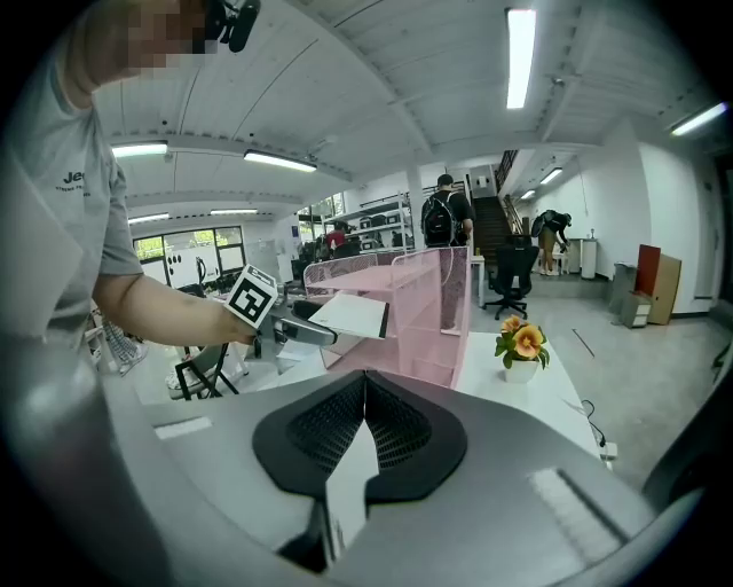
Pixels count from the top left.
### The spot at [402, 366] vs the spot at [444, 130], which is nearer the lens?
spot at [402, 366]

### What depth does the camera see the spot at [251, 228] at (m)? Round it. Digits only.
5.3

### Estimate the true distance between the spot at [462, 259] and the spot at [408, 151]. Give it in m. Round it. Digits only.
3.6

